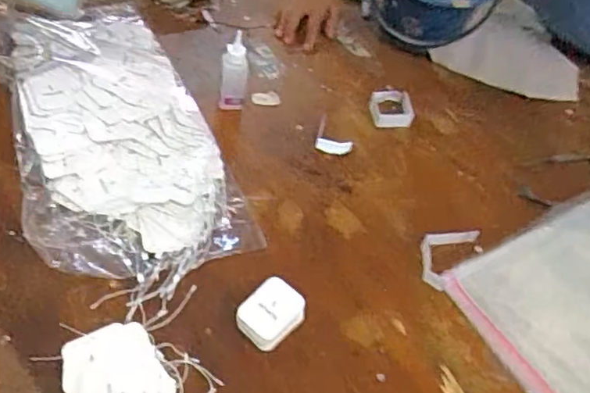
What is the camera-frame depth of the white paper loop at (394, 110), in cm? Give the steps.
Edge pixels: (368, 108), (413, 108)
Real span across the view ≈ 7.1 cm
Span in pixels = 413 − 368 = 45 px
Focal length ≈ 580 px
Distance = focal length × real span ÷ span in pixels = 580 × 7.1 ÷ 45 = 91.5 cm
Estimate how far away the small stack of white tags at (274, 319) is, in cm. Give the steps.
Edge pixels: (247, 338), (295, 289)
Real span across the view ≈ 7.8 cm
Span in pixels = √((295 − 247)² + (338 − 289)²) = 69 px
Distance = focal length × real span ÷ span in pixels = 580 × 7.8 ÷ 69 = 65.6 cm
